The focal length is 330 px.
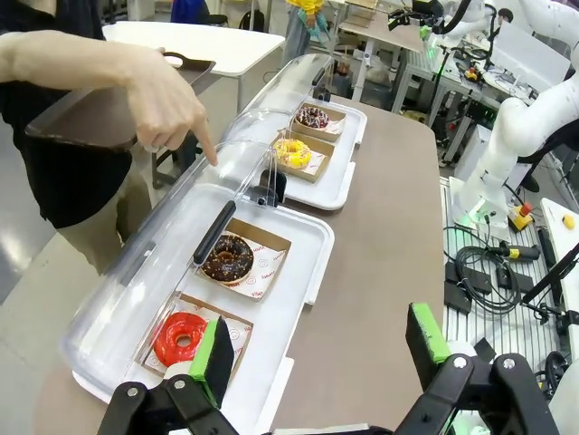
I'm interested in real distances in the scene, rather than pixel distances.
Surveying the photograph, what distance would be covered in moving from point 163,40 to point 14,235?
1.407m

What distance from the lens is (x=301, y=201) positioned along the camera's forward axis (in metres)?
0.658

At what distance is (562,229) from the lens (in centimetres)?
88.5

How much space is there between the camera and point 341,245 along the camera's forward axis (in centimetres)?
63.0

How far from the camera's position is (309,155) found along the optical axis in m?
0.759

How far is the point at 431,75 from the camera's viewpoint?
2085mm

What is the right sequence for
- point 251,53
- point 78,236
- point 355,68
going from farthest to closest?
point 355,68 → point 251,53 → point 78,236

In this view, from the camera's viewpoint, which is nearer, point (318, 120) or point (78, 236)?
point (78, 236)

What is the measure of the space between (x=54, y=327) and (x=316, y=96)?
148.4 cm

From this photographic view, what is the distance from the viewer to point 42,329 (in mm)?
1176

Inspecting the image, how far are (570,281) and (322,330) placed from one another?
778mm

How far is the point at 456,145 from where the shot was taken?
2.464 metres

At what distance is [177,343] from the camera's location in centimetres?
43.8

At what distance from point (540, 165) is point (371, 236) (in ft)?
11.763

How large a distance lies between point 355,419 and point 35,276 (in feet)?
5.550

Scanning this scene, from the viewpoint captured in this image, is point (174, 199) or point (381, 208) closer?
point (174, 199)

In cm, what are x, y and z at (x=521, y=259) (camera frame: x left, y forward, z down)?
(-73.2, 84.8, 11.7)

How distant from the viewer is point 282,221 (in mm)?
629

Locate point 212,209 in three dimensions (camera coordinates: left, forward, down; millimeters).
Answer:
(97, 406, -16)

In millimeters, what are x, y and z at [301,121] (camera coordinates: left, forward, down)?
(-34, 850, -268)

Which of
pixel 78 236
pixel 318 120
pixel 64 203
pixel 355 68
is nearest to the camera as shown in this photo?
pixel 64 203

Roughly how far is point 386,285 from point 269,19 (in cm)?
396.2

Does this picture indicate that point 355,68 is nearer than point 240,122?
No
